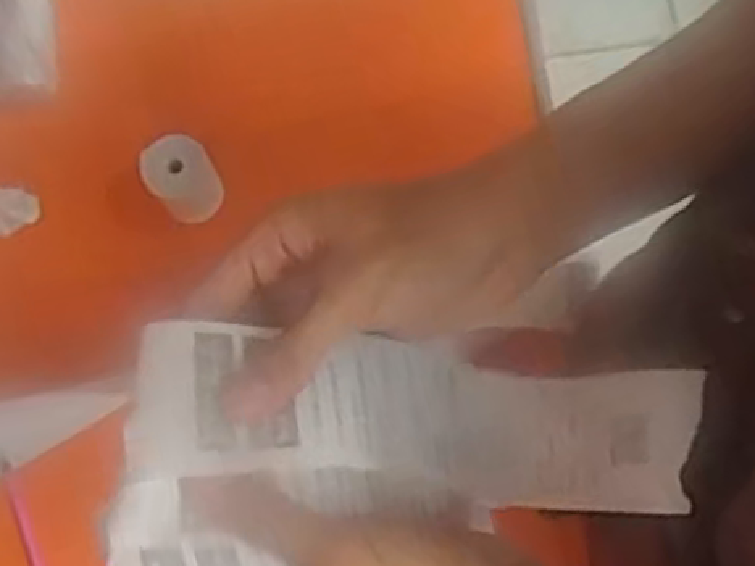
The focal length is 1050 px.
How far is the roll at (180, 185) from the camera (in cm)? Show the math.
Endpoints: (161, 136), (204, 223)
Actual size ≈ 5.9 cm
Size in the image = sqrt((204 - 161)^2 + (223 - 136)^2) = 97 px
Depth = focal length * actual size / size in the image = 1050 * 5.9 / 97 = 63.9 cm
